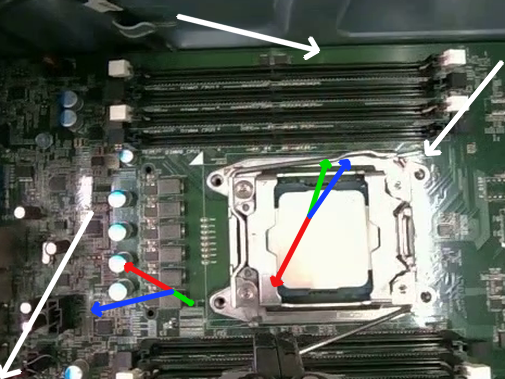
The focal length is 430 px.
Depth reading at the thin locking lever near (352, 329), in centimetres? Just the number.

19.4

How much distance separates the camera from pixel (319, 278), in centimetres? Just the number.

19.0

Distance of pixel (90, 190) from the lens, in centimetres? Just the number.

20.1

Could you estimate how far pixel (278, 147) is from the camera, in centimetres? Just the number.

20.0

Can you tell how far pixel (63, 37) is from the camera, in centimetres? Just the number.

18.3

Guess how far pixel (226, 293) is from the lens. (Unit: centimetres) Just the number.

19.6

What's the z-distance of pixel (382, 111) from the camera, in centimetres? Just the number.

19.9

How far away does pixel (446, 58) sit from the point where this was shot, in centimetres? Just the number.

18.6

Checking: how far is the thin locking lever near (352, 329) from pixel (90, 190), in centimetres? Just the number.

13.6

